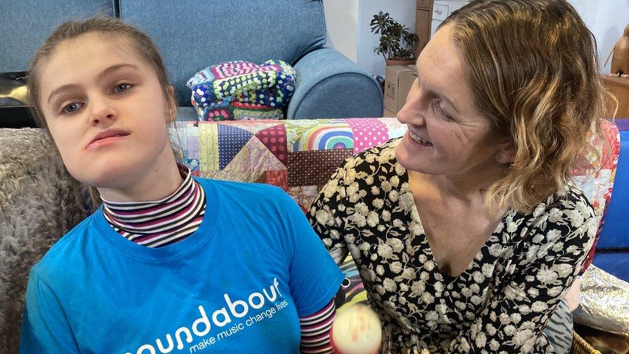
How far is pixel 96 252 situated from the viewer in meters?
0.70

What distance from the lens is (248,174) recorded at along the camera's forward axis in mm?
1453

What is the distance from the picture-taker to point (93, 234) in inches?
28.3

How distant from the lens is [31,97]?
77 centimetres

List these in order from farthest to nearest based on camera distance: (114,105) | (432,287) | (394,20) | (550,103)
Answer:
(394,20) → (432,287) → (550,103) → (114,105)

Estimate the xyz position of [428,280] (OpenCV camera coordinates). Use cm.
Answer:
(24, 22, 105)

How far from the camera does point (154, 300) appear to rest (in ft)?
2.31

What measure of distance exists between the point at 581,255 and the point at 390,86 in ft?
12.1

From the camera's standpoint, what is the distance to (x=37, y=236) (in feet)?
2.64

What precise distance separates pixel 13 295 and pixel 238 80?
1.46m

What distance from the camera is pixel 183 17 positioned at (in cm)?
249

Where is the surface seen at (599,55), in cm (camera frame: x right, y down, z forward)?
(54, -23, 96)

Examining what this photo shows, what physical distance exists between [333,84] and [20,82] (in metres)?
1.19

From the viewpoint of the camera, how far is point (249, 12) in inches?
101

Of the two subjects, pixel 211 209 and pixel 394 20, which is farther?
pixel 394 20

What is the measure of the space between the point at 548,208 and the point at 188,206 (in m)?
0.70

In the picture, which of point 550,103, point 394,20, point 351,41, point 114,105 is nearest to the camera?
point 114,105

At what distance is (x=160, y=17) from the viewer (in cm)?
247

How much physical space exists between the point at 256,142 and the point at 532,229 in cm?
76

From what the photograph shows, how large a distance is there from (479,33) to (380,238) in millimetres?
454

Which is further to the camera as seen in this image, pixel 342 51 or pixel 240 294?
pixel 342 51

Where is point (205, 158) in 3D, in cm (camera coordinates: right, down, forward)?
(-30, -5, 140)

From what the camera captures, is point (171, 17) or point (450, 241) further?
point (171, 17)
